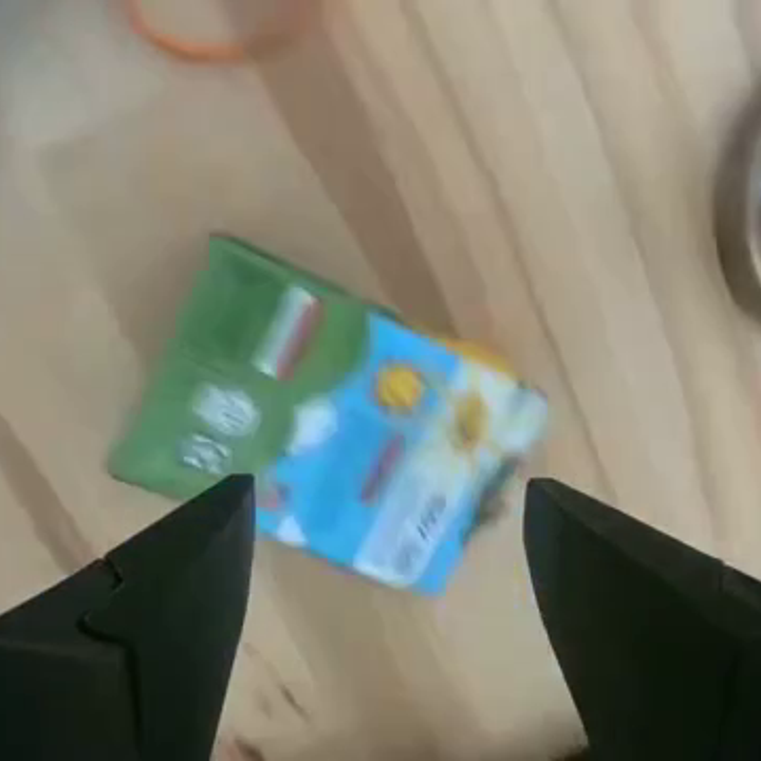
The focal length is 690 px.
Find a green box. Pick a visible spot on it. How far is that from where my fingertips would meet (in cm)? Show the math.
Where the fingertips would meet: pixel (406, 501), depth ≈ 10.9 cm
Green box: pixel (328, 440), depth ≈ 19.0 cm
Ahead = object depth − fingertip depth = 19.0 − 10.9 = 8.1 cm
Right of the fingertips ≈ -1.3 cm
Down from the fingertips ≈ -0.3 cm
Total distance = √(ahead² + right² + down²) = √(8.1² + (-1.3)² + (-0.3)²) = 8.2 cm
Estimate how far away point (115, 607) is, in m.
0.06
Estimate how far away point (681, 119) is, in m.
0.21
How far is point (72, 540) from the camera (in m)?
0.22
